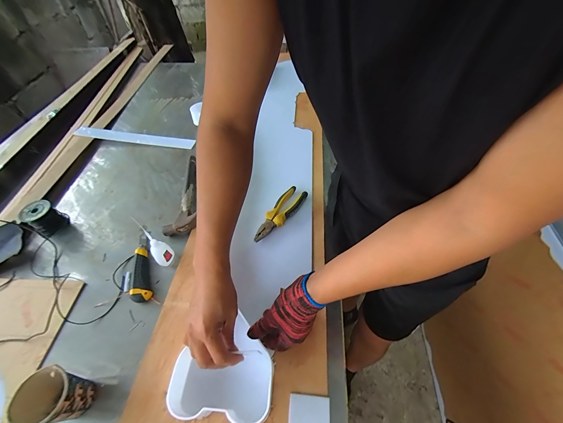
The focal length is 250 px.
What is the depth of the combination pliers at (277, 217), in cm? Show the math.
Edges: (302, 192), (259, 241)
Real span across the view ≈ 16.6 cm
Apparent span = √((302 - 259)² + (241 - 192)²) = 65 px
Depth = focal length × real span / apparent span = 250 × 16.6 / 65 = 63.8 cm
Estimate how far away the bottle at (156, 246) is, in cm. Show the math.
Edges: (132, 217), (165, 266)
Real span across the view ≈ 13.0 cm
Apparent span = √((165 - 132)² + (266 - 217)²) = 59 px
Depth = focal length × real span / apparent span = 250 × 13.0 / 59 = 55.1 cm
